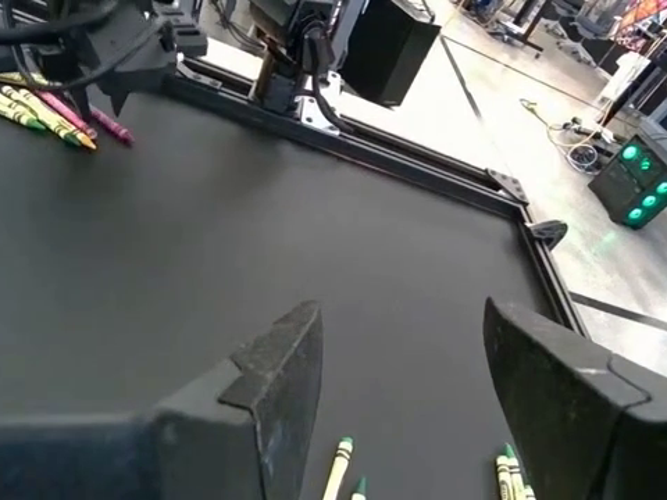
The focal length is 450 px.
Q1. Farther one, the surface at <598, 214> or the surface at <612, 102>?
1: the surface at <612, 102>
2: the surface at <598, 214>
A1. 1

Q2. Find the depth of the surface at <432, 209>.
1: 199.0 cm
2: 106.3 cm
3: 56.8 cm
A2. 3

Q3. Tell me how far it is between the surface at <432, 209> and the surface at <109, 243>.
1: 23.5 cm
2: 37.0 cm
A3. 2

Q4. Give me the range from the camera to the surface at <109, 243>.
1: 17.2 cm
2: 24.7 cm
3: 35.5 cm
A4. 3

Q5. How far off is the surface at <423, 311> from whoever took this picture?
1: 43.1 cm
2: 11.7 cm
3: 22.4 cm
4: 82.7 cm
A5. 1

